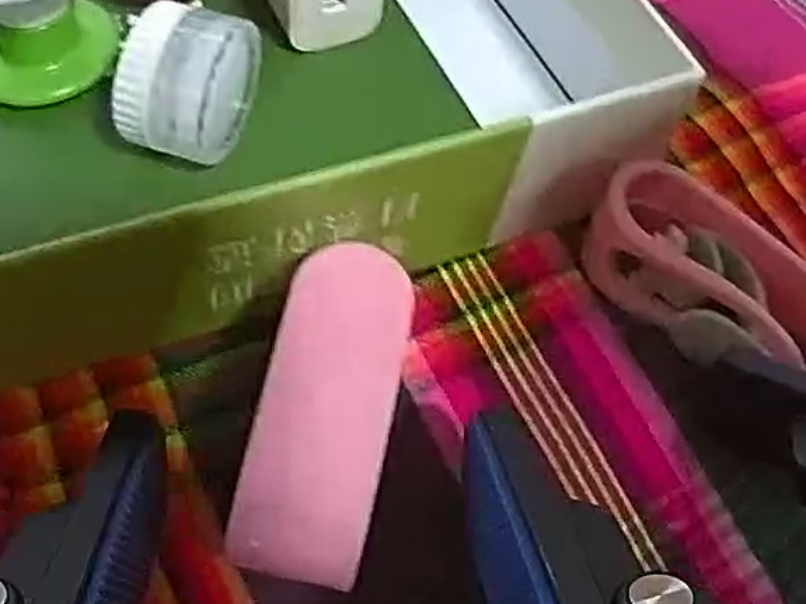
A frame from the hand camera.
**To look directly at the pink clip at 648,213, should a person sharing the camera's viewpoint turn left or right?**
right

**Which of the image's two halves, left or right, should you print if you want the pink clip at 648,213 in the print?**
right

